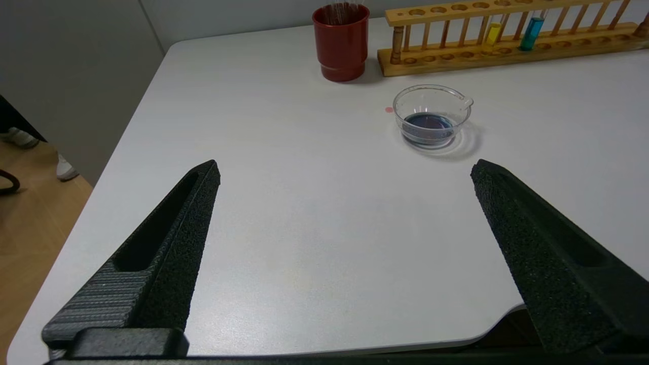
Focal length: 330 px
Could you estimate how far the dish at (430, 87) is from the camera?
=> 41.2 centimetres.
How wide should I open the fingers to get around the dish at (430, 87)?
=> 9.0 centimetres.
